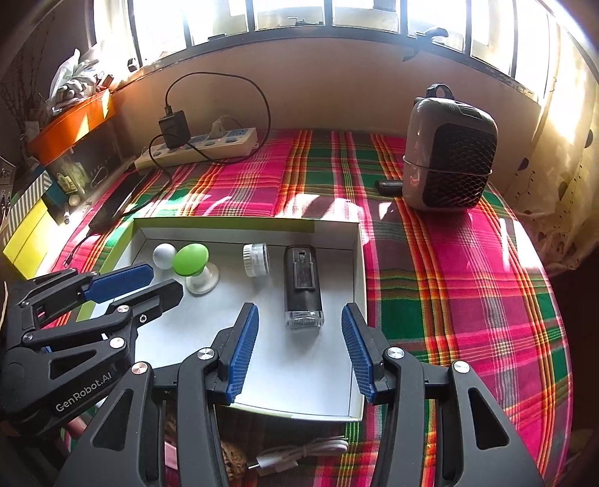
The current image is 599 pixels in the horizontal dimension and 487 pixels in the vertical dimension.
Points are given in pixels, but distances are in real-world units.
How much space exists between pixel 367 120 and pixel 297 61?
179 millimetres

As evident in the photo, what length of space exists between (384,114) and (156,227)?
0.430 metres

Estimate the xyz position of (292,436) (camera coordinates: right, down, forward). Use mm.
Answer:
(-4, 120, 113)

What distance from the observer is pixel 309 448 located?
103mm

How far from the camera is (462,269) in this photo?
0.187 m

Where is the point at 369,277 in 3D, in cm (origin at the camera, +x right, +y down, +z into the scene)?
(6.2, 2.2, 19.2)

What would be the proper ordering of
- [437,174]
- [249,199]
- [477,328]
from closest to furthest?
[477,328] < [437,174] < [249,199]

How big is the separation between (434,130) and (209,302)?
255 millimetres

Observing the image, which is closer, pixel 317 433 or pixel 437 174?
pixel 317 433

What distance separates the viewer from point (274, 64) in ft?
1.048

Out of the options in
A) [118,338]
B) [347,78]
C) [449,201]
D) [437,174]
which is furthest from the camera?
[347,78]

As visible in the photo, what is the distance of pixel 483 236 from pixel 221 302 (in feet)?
0.975

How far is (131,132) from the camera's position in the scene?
419 millimetres

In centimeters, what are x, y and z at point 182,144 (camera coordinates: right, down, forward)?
(-21.7, -20.1, 36.2)

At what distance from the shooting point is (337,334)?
160 mm

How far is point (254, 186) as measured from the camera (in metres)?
0.290

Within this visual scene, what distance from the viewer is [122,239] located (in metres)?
0.195

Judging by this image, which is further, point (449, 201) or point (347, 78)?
point (347, 78)

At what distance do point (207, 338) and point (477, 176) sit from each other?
1.019ft

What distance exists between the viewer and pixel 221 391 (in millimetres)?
63

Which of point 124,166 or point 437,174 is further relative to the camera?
point 124,166

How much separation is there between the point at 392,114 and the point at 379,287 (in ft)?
1.206

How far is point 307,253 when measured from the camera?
0.183 m
